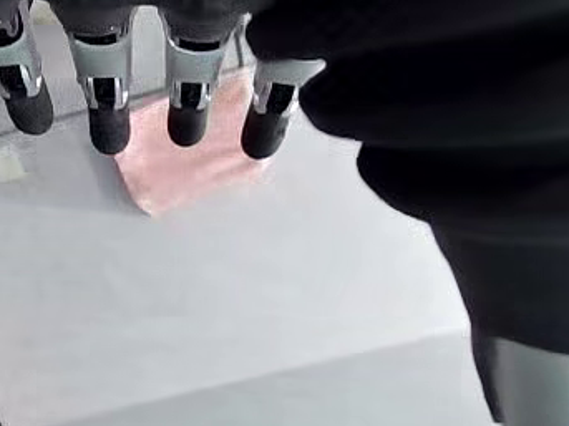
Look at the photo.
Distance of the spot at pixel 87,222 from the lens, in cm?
98.3 centimetres
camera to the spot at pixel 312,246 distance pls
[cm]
105.5 centimetres
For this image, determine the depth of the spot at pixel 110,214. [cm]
98.2 centimetres
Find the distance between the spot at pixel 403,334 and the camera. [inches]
46.0 inches
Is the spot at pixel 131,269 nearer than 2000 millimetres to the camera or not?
Yes
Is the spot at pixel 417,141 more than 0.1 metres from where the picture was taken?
No
